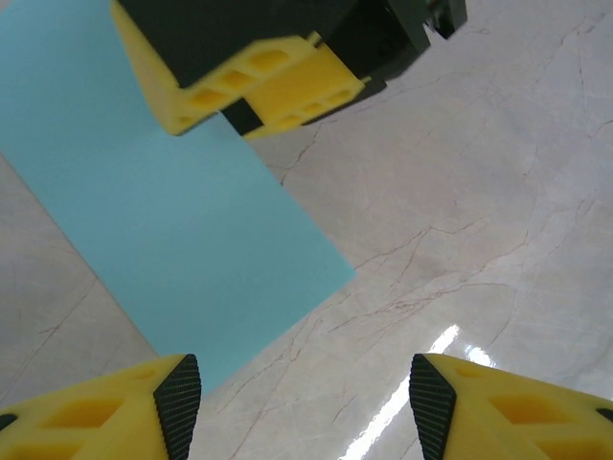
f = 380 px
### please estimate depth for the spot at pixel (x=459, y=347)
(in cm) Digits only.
20.3

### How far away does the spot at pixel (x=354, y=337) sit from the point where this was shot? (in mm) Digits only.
194

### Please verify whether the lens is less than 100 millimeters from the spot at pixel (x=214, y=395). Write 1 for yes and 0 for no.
0

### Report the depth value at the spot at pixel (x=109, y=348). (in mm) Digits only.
171

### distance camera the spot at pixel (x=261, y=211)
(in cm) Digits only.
19.9

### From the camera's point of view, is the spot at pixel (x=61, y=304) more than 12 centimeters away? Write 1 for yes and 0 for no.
1

